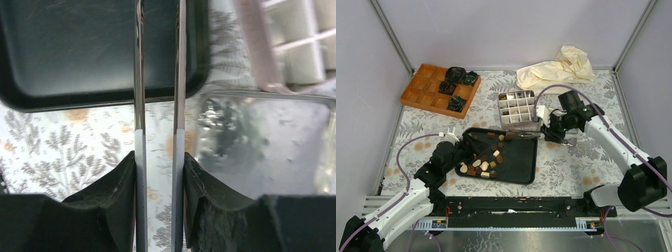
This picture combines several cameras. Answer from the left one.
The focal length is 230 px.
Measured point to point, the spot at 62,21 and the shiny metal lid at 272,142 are 29.1 cm apart.
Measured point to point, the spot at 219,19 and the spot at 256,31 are 5.0 cm apart.
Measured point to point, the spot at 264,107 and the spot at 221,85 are 6.1 cm apart.
